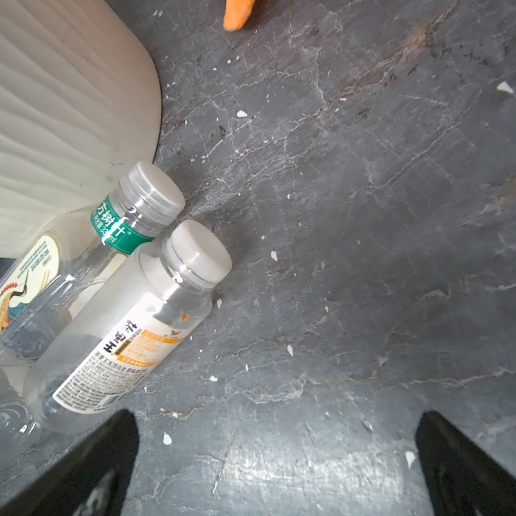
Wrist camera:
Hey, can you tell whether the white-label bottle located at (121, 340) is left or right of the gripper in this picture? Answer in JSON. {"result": "left"}
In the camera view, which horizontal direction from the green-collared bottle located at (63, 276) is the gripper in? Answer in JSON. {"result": "right"}
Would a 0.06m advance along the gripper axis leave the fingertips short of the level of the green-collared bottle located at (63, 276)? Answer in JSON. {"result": true}
